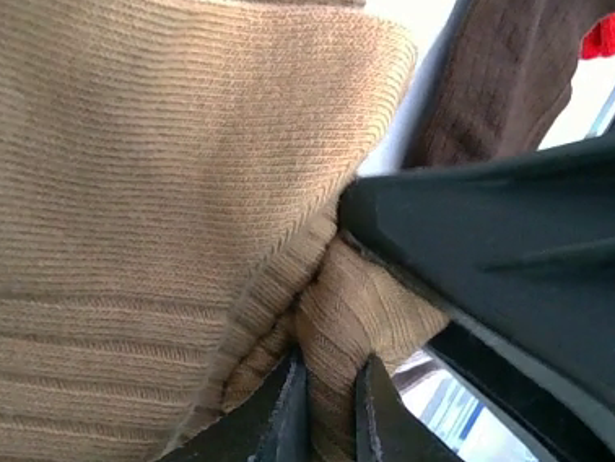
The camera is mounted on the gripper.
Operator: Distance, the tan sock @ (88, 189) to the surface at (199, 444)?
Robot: 4.0 centimetres
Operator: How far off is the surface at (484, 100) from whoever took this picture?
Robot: 17.6 centimetres
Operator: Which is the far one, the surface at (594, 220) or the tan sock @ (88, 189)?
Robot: the surface at (594, 220)
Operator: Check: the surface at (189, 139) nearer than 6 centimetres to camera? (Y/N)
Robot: N
